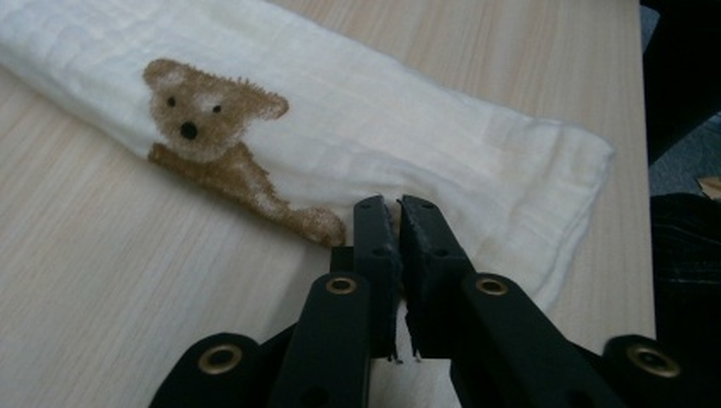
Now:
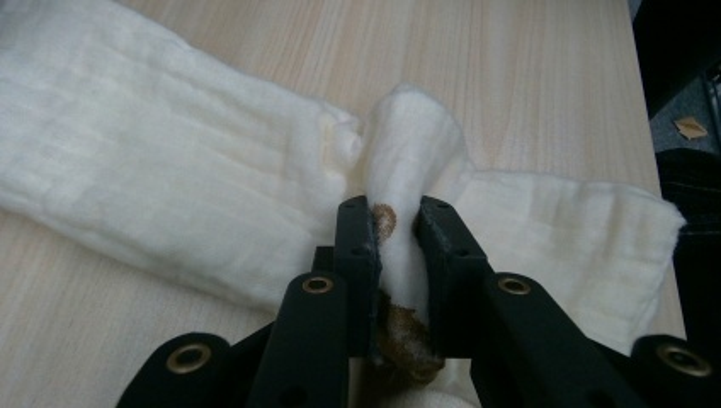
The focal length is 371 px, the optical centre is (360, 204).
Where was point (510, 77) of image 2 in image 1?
[514, 71]
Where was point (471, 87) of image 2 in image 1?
[473, 74]
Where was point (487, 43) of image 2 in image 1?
[495, 37]
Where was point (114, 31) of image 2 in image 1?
out of view
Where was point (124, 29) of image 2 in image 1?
out of view
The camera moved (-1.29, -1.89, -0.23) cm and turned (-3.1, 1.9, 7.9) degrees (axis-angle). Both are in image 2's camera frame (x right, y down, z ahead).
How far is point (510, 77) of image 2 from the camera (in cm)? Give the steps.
Match in image 1: (514, 71)
Lens distortion: small
Corrected for the turn = (514, 71) rotated by (3.1, -1.9, -7.9) degrees = (482, 30)
Shift in y = 30 - 77 = -47 px
Pixels from centre = 30 - 204 = -174 px
Depth = (focal length * move down - pixels from centre * move ahead) / shift = (371 * (-1.89) - (-174) * (-0.23)) / (-47) = (-701.19 - 40.02) / (-47) = -741.21 / (-47) = 15.8 cm
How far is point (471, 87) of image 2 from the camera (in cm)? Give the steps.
Match in image 1: (473, 74)
Lens distortion: small
Corrected for the turn = (473, 74) rotated by (3.1, -1.9, -7.9) degrees = (442, 39)
Shift in y = 39 - 87 = -48 px
Pixels from centre = 39 - 204 = -165 px
Depth = (focal length * move down - pixels from centre * move ahead) / shift = (371 * (-1.89) - (-165) * (-0.23)) / (-48) = (-701.19 - 37.95) / (-48) = -739.14 / (-48) = 15.4 cm
